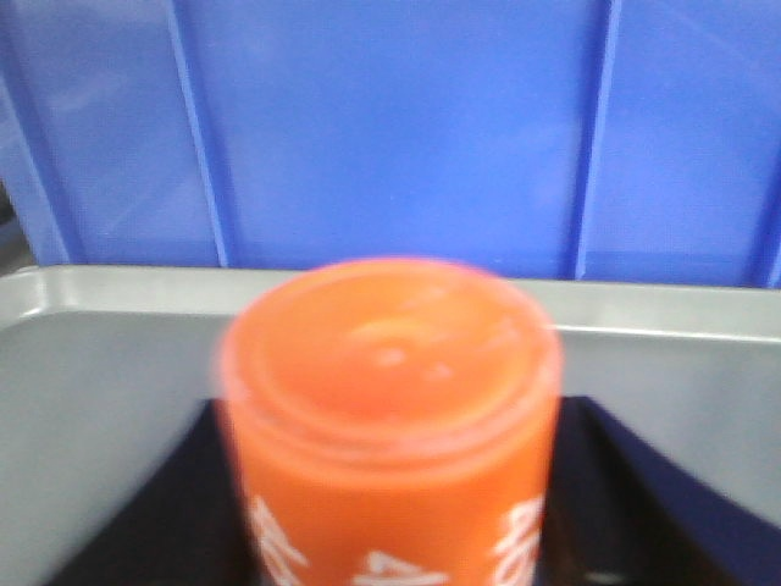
<question>In the camera on the hand, the orange capacitor at (391, 404) is how much up or down from the gripper center line? Report lengths in centimetres.</question>
<answer>Estimate: 3.0 centimetres up.</answer>
<question>Where is the grey ledge at (111, 354) left-right relative to the gripper fingers, and how far? Report lengths in centimetres.</question>
<answer>Looks like 10.0 centimetres to the left.</answer>
<question>How far does the hand have to reach forward to get level with the grey ledge at (111, 354)? Report lengths in centimetres.</question>
<answer>That'd be 9.4 centimetres.</answer>
